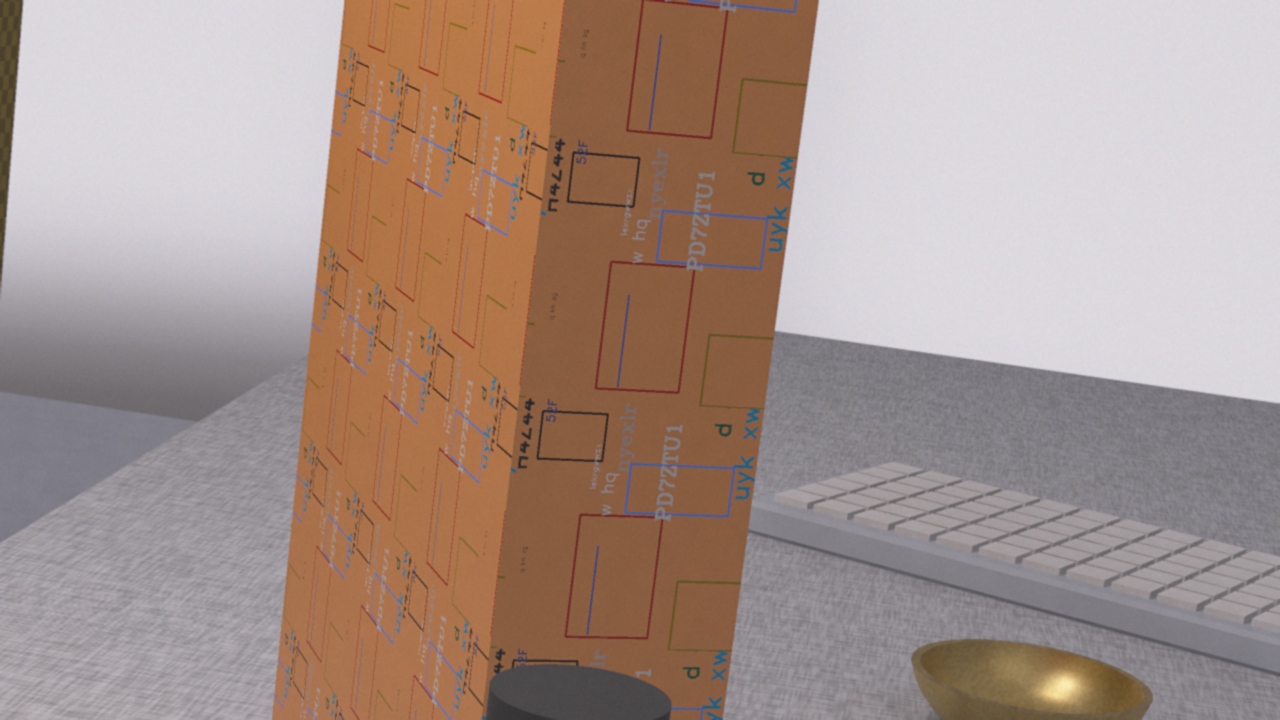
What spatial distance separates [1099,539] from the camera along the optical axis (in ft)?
3.502

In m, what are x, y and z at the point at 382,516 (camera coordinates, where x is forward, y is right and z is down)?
(0.627, -0.063, 0.038)

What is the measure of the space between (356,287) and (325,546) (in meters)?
0.071

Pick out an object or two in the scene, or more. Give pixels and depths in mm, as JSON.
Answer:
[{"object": "keyboard", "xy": [1040, 557], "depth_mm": 1024}]

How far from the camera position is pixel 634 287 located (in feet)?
1.743

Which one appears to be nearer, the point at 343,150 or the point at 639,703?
the point at 639,703

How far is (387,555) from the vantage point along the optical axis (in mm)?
621

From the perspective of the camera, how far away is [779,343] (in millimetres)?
1548

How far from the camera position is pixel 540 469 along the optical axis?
533 mm

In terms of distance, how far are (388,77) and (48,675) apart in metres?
0.251

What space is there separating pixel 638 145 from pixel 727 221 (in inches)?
1.02

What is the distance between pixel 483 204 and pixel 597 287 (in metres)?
0.044

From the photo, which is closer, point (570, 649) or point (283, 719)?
point (570, 649)

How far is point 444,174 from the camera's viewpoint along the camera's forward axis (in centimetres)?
59.1

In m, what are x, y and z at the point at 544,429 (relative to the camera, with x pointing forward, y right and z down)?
(0.531, -0.020, 0.014)

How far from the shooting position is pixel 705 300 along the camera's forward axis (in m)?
0.537

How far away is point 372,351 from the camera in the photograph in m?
0.646

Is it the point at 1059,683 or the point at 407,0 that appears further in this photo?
the point at 1059,683
